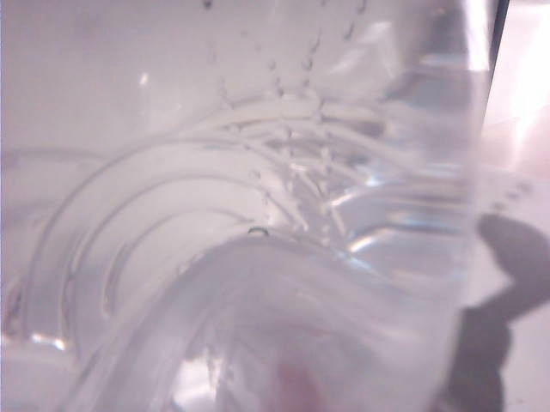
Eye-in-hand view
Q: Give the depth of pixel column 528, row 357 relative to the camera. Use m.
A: That's 0.203 m.
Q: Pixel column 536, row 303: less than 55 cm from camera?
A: yes
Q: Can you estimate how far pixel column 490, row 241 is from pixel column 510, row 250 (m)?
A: That's roughly 0.014 m.
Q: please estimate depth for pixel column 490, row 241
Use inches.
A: 11.2 in or so.
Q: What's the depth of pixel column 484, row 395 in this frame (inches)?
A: Maybe 7.4 in.
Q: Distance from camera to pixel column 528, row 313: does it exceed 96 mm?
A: yes
